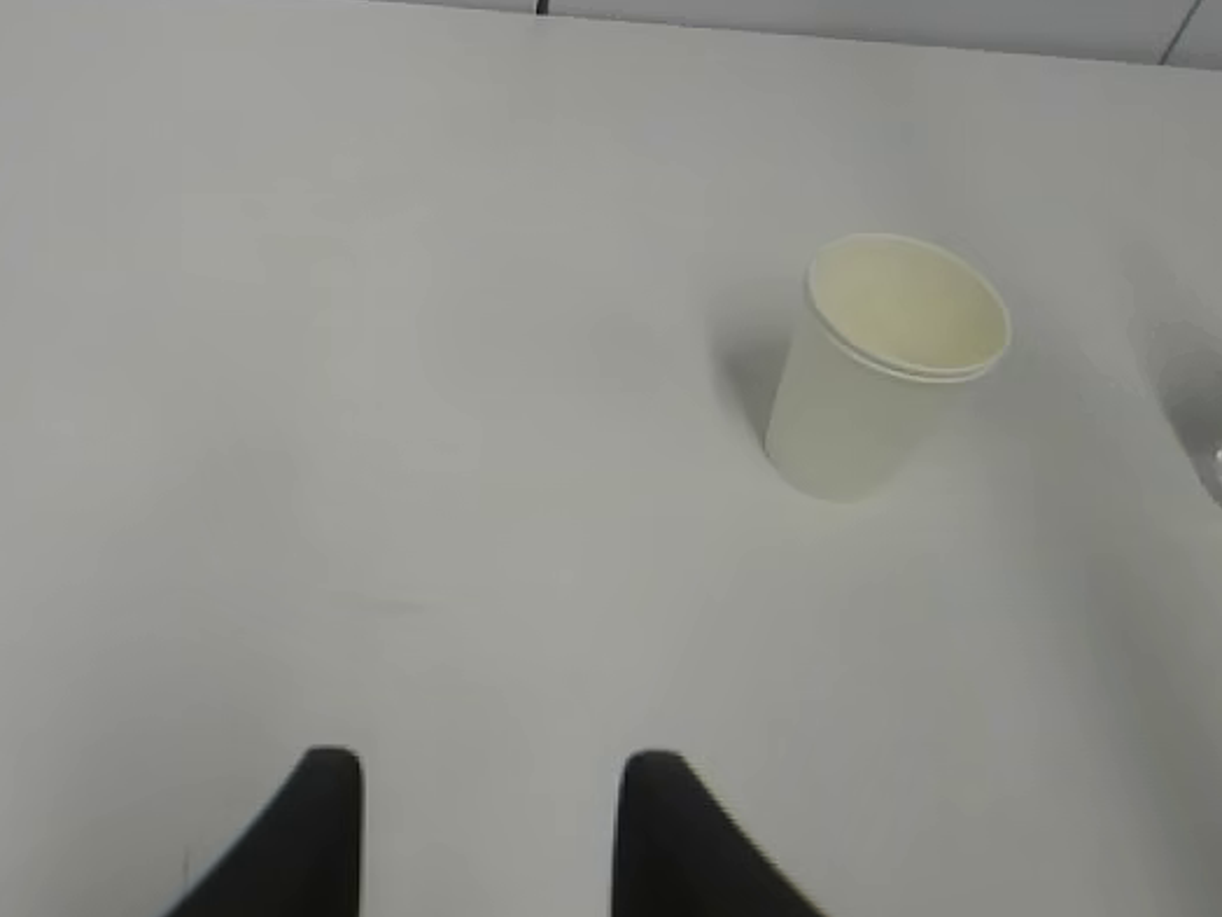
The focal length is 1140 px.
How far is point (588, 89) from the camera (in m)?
0.639
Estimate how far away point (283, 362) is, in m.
0.475
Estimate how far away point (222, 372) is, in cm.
46.7
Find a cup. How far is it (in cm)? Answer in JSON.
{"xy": [903, 323], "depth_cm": 45.0}
